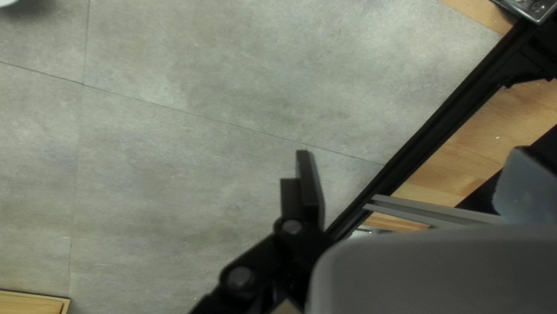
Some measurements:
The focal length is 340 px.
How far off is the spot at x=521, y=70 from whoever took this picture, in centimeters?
about 26.6 cm

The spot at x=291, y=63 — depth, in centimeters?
about 27.7 cm

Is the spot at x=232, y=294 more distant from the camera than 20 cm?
no

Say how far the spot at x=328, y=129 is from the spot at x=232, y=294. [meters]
about 0.254 m

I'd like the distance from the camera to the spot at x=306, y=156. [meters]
about 0.140 m

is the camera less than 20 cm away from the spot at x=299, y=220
yes

